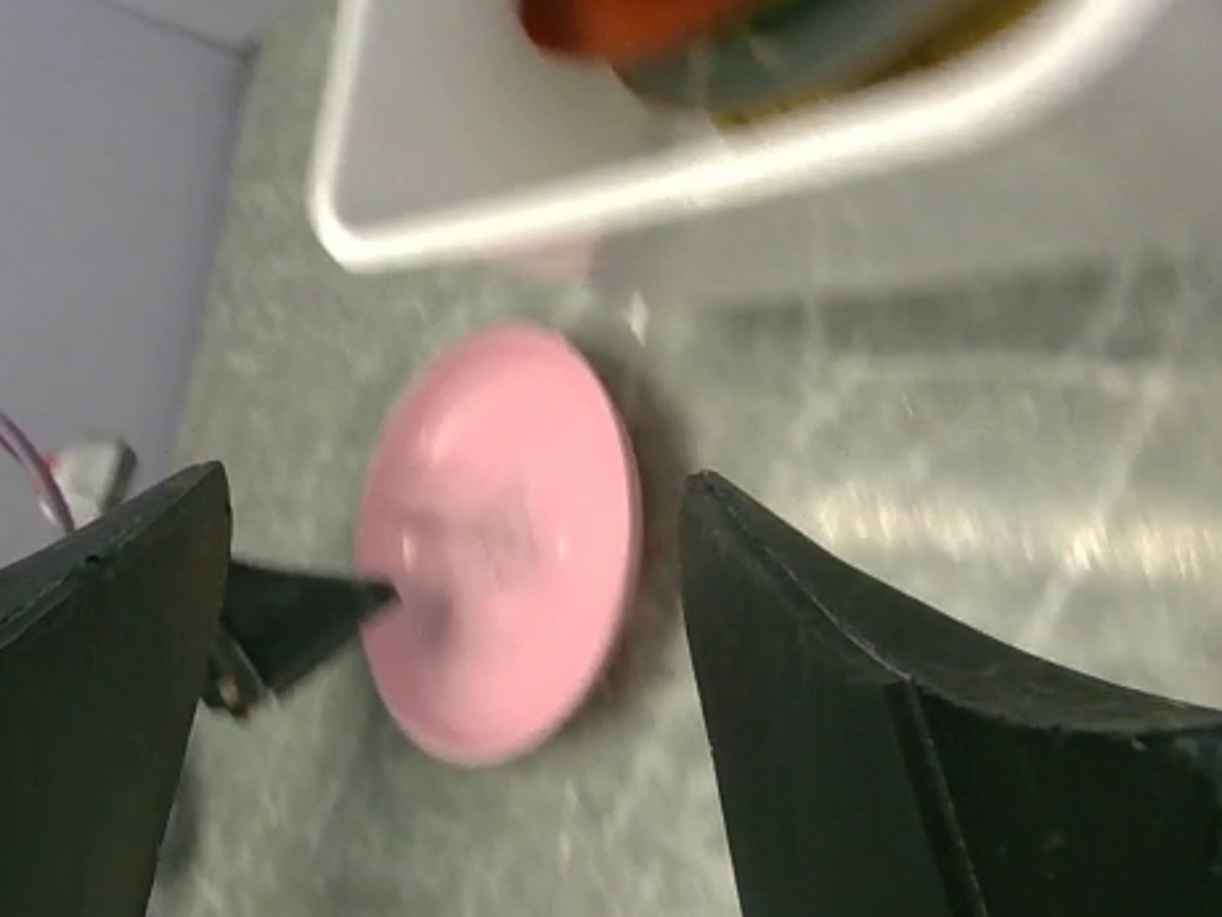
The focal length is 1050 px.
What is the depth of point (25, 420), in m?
0.819
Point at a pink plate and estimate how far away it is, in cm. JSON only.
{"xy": [502, 499], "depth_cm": 51.8}
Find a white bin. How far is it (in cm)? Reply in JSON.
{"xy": [1119, 123], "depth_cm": 21.1}
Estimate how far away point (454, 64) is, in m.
0.400
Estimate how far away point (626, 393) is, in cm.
46.8
